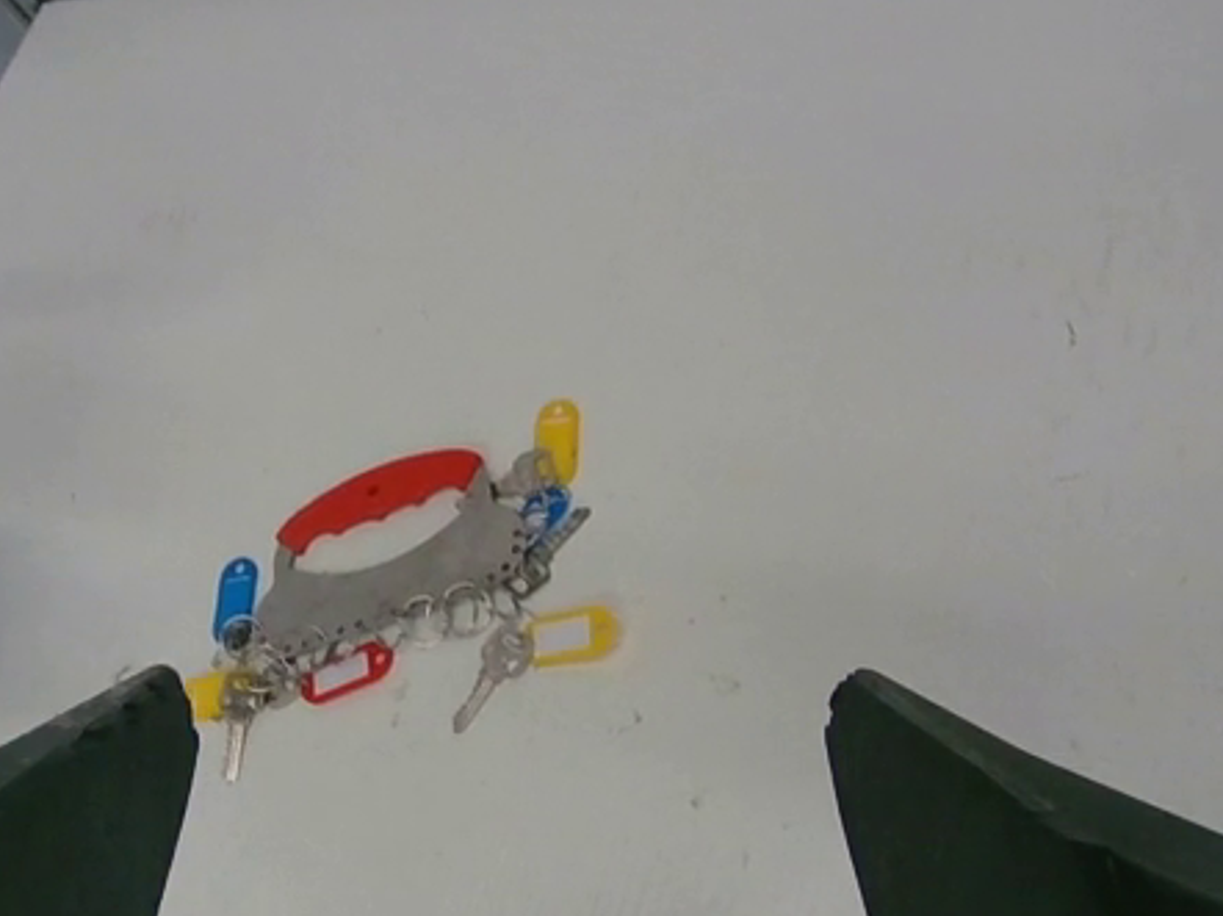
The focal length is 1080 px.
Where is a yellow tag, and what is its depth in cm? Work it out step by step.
Pixel: (587, 632)
Endpoints: (534, 644), (618, 627)
Size in the image = sqrt((618 - 534)**2 + (644 - 627)**2) = 86 px
Actual size ~ 3.8 cm
Depth = focal length * actual size / size in the image = 1080 * 3.8 / 86 = 47.7 cm
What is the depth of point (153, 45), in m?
0.798
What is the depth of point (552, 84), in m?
0.623
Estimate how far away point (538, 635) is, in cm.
48.3
